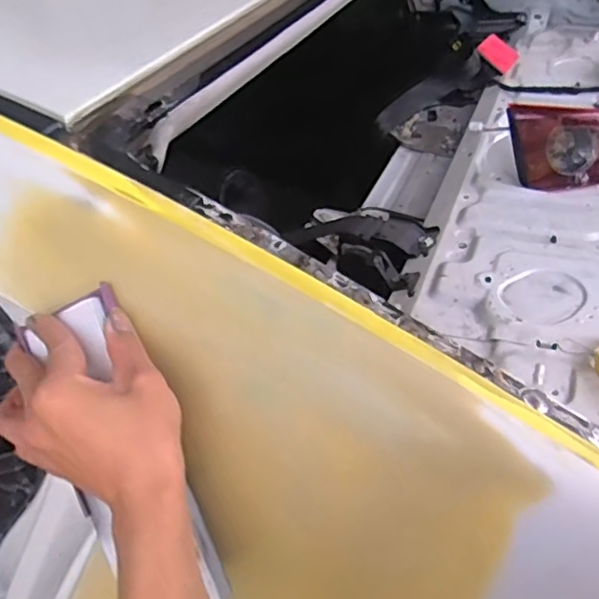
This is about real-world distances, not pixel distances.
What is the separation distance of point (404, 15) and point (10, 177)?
117.2 centimetres

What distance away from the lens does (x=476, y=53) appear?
1.095m

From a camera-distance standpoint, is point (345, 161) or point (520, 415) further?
point (345, 161)

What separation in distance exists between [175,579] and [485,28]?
4.318ft

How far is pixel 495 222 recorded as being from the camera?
2.376 ft

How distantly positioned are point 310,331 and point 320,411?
58 millimetres

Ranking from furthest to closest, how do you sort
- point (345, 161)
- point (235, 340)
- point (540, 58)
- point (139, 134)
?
point (345, 161) → point (540, 58) → point (139, 134) → point (235, 340)

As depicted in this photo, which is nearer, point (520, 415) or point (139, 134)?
point (520, 415)

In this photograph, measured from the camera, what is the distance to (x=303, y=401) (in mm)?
415

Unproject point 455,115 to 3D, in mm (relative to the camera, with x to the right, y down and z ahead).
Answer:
(330, -382, 1214)

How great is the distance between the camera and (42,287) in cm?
45.1

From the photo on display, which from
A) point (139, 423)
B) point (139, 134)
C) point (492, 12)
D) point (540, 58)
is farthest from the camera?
point (492, 12)

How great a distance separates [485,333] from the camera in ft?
1.887

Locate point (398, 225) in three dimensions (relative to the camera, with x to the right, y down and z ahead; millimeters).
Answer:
(129, -94, 746)

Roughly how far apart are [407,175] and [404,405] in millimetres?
730

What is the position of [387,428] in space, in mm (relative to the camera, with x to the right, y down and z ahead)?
(63, 91, 399)

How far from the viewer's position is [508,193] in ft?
2.528

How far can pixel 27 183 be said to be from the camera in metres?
0.447

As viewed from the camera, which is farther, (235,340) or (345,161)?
(345,161)

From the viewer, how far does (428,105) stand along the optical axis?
1.144m

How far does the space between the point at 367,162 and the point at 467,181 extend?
0.811 meters

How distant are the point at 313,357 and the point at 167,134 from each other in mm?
228

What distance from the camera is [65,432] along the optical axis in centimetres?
35.2
